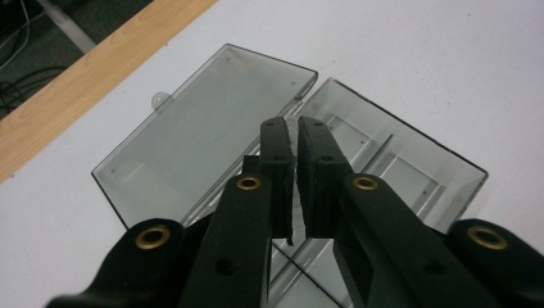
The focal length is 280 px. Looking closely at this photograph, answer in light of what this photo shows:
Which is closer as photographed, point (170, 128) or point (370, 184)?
point (370, 184)

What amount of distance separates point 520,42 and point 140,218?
1.230 ft

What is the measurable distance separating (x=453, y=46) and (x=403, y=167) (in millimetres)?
137

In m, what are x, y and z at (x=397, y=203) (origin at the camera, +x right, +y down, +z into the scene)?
(0.031, 0.012, 0.069)

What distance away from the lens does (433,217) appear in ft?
0.681

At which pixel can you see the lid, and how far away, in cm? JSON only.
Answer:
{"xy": [198, 121], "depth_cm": 26.4}

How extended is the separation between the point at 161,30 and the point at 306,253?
0.306 m

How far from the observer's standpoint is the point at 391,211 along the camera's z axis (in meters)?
0.066

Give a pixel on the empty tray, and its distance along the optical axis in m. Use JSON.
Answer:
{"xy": [397, 159], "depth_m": 0.225}

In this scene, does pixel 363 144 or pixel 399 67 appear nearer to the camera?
pixel 363 144

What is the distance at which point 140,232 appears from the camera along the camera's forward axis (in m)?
0.062

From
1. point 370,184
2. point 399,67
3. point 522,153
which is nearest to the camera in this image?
point 370,184

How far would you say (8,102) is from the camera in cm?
123.3

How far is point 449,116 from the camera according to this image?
9.33 inches

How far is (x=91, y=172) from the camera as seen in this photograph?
25.6 centimetres

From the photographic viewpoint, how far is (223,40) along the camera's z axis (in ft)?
0.982

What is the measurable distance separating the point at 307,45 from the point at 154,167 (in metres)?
0.191

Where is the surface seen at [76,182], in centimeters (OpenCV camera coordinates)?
(-18.1, 2.6, 25.5)

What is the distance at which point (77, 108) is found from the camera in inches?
12.07
